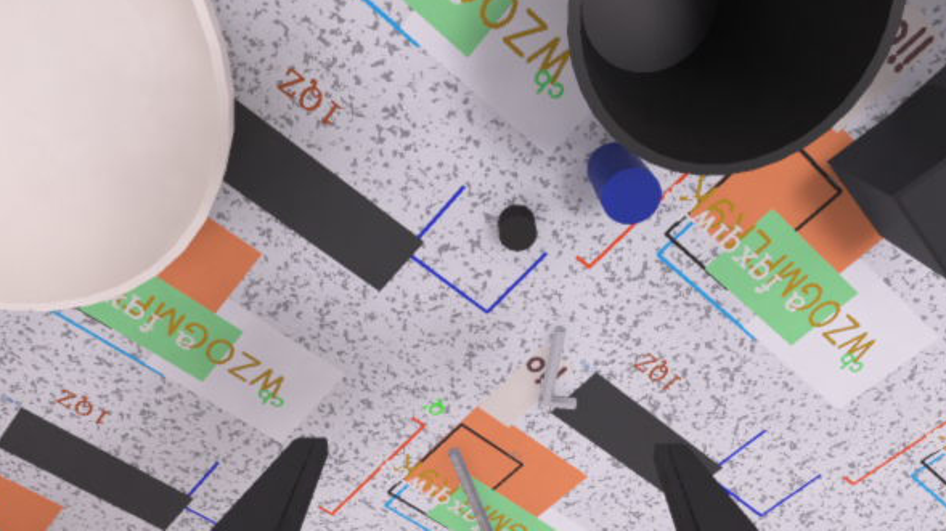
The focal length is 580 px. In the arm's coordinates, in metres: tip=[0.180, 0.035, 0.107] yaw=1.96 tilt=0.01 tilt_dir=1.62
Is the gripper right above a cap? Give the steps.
Cap: at (517, 228)
Spot straight below the gripper: (492, 221)
Error right in the picture ≈ 0.011 m
Error up in the picture ≈ 0.002 m
Picture right, in the arm's axes = (cos(yaw), sin(yaw)) = (cos(1.96), sin(1.96)) = (-0.379, 0.925)
Picture up, in the arm's axes = (-sin(yaw), cos(yaw)) = (-0.925, -0.379)
Move = error right * picture right + error up * picture up = 0.011 * (-0.379, 0.925) + 0.002 * (-0.925, -0.379) = (-0.006, 0.009) m
Target = tip + move = (0.180, 0.035) + (-0.006, 0.009) = (0.174, 0.044) m
Length of the move = sqrt((-0.006)^2 + 0.009^2) = 0.011 m
Lined up (within 0.02 m)? 0.011 < 0.02, so yes
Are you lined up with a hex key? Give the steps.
Hex key: at (553, 374)
Spot straight below the gripper: (492, 221)
Error right in the picture ≈ 0.030 m
Error up in the picture ≈ -0.074 m
Picture right, in the arm's axes = (cos(yaw), sin(yaw)) = (cos(1.96), sin(1.96)) = (-0.379, 0.925)
Picture up, in the arm's axes = (-sin(yaw), cos(yaw)) = (-0.925, -0.379)
Move = error right * picture right + error up * picture up = 0.030 * (-0.379, 0.925) + (-0.074) * (-0.925, -0.379) = (0.057, 0.056) m
Target = tip + move = (0.180, 0.035) + (0.057, 0.056) = (0.237, 0.091) m
Length of the move = sqrt(0.057^2 + 0.056^2) = 0.080 m
Lined up (within 0.02 m)? 0.080 >= 0.02, so no
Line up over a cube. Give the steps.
Cube: at (937, 178)
Spot straight below the gripper: (492, 221)
Error right in the picture ≈ 0.146 m
Error up in the picture ≈ 0.036 m
Picture right, in the arm's axes = (cos(yaw), sin(yaw)) = (cos(1.96), sin(1.96)) = (-0.379, 0.925)
Picture up, in the arm's axes = (-sin(yaw), cos(yaw)) = (-0.925, -0.379)
Move = error right * picture right + error up * picture up = 0.146 * (-0.379, 0.925) + 0.036 * (-0.925, -0.379) = (-0.089, 0.121) m
Target = tip + move = (0.180, 0.035) + (-0.089, 0.121) = (0.091, 0.156) m
Length of the move = sqrt((-0.089)^2 + 0.121^2) = 0.150 m
Lined up already (within 0.02 m)? 0.150 >= 0.02, so no
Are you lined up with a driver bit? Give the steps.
Driver bit: at (469, 490)
Spot straight below the gripper: (492, 221)
Error right in the picture ≈ -0.008 m
Error up in the picture ≈ -0.147 m
Picture right, in the arm's axes = (cos(yaw), sin(yaw)) = (cos(1.96), sin(1.96)) = (-0.379, 0.925)
Picture up, in the arm's axes = (-sin(yaw), cos(yaw)) = (-0.925, -0.379)
Move = error right * picture right + error up * picture up = -0.008 * (-0.379, 0.925) + (-0.147) * (-0.925, -0.379) = (0.139, 0.048) m
Target = tip + move = (0.180, 0.035) + (0.139, 0.048) = (0.319, 0.083) m
Length of the move = sqrt(0.139^2 + 0.048^2) = 0.147 m
Lined up (within 0.02 m)? 0.147 >= 0.02, so no
